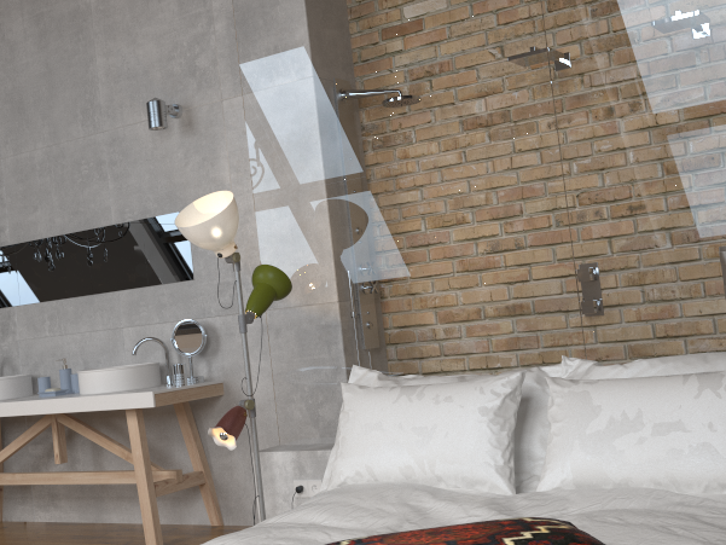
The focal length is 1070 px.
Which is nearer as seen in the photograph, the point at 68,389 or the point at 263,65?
the point at 263,65

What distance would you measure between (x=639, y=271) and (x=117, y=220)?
3174 millimetres

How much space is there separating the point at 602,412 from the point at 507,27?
1566 millimetres

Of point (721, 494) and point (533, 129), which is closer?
point (721, 494)

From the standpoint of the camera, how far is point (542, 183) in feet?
13.4

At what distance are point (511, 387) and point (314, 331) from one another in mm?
1189

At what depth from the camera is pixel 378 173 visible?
4430 millimetres

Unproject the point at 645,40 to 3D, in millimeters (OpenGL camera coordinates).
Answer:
(999, 824, -3884)

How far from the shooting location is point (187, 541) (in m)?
5.28

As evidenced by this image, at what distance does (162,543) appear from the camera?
17.2 ft

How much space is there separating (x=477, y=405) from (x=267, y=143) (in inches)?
66.2

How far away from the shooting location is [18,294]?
6.40 metres

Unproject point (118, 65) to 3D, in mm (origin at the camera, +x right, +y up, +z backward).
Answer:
(-1382, 1172, -5973)

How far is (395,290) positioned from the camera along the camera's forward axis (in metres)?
4.40

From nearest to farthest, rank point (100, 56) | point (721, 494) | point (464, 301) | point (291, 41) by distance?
point (721, 494), point (464, 301), point (291, 41), point (100, 56)

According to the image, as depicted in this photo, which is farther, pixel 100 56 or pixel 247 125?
pixel 100 56

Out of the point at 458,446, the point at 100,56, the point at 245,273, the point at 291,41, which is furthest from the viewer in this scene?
the point at 100,56

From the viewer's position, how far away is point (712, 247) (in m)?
3.79

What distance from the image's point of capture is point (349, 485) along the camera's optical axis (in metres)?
3.75

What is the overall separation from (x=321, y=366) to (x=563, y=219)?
1.22 m

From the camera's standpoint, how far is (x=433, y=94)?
14.1 ft

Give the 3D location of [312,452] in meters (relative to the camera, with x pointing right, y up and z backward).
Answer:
(-0.21, -0.73, -4.37)

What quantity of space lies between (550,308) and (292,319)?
116 centimetres
